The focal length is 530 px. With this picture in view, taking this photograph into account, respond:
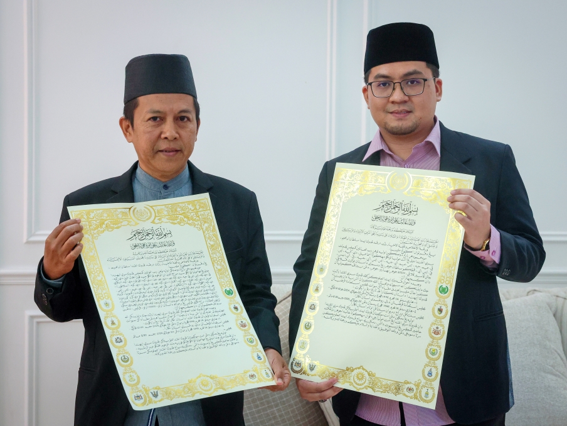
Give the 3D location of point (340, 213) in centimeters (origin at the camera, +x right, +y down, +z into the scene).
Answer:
(15, 0, 140)

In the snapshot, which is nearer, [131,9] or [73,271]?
[73,271]

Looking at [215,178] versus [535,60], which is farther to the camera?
[535,60]

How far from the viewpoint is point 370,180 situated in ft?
4.57

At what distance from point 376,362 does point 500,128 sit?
206 centimetres

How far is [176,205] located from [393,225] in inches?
22.4

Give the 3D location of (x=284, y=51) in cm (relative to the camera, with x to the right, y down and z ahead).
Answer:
(1, -85, 280)

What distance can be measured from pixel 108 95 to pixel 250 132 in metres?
0.75

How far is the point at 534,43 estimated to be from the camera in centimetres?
288

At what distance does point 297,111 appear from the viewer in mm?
2816

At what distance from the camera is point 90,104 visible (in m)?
2.72

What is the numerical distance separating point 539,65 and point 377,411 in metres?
2.31

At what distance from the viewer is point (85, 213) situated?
4.39 feet

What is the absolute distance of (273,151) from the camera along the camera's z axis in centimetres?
281

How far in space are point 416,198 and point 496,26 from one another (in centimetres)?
199

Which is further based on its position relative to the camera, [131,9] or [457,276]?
[131,9]

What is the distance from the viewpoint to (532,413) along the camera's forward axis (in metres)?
2.18

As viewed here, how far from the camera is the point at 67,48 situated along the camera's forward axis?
2.70 meters

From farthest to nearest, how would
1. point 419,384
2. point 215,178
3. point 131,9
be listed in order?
point 131,9 → point 215,178 → point 419,384

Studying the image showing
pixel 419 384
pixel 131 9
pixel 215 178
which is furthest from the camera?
pixel 131 9

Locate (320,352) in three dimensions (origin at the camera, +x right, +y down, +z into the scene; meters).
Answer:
(0.09, 0.35, 1.32)

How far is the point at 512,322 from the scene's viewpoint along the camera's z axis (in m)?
2.35

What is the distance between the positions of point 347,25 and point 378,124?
1525 millimetres
